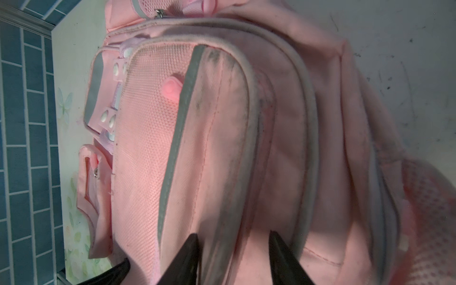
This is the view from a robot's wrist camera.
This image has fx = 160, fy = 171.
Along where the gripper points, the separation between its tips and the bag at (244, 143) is 1.5 cm.
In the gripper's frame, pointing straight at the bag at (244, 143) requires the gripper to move up.
